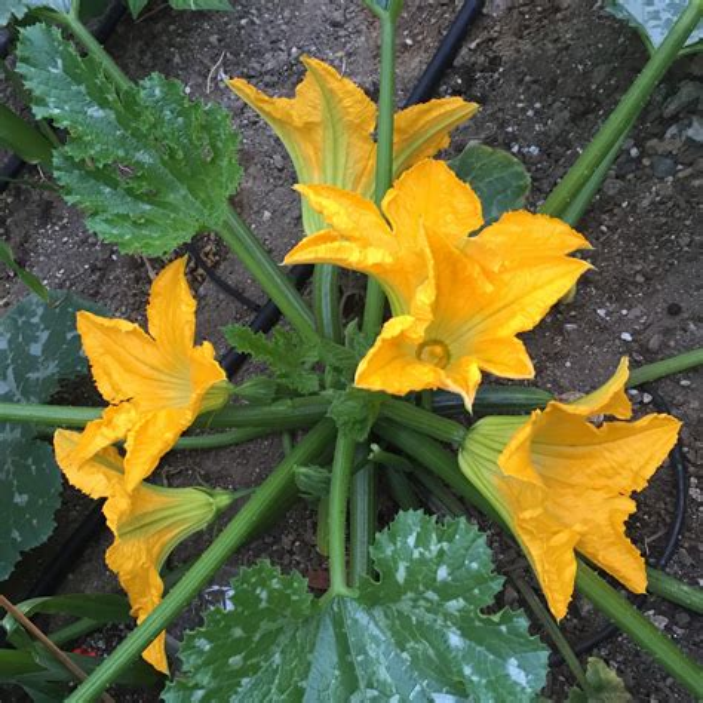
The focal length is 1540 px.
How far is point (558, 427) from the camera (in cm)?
90.2
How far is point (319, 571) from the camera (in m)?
1.166
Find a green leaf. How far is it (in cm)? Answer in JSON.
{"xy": [131, 149], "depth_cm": 102.7}
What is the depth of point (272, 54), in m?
1.353
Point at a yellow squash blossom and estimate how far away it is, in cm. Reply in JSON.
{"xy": [445, 278], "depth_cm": 87.2}
